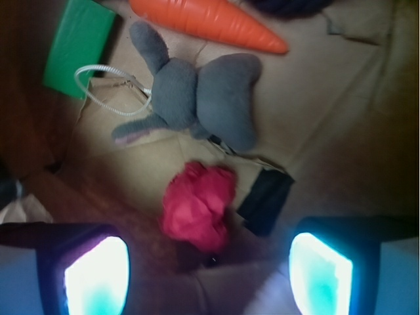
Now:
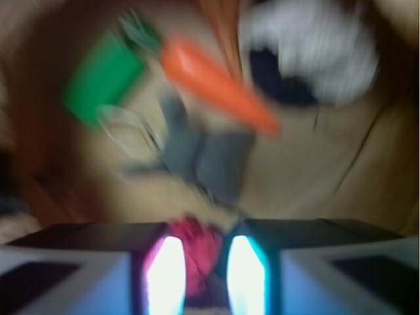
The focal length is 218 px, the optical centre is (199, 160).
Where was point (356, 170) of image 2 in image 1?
[387, 78]
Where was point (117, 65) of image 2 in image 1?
[84, 20]
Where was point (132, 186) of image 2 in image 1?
[137, 152]
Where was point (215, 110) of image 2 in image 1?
[205, 42]
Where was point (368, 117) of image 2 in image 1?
[388, 11]
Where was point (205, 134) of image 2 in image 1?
[197, 69]
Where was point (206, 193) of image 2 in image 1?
[216, 141]
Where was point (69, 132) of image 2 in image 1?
[58, 110]
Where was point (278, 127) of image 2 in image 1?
[284, 43]
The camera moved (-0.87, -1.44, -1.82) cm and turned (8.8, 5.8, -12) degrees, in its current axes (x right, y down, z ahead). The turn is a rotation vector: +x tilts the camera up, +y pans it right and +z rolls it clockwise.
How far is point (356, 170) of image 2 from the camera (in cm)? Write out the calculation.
Same point in image 1: (387, 78)
Lens distortion: too large to triangulate
Depth ≈ 15.4 cm
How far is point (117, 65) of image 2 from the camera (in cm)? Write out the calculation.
Same point in image 1: (84, 20)
Lens distortion: too large to triangulate
Depth ≈ 14.9 cm
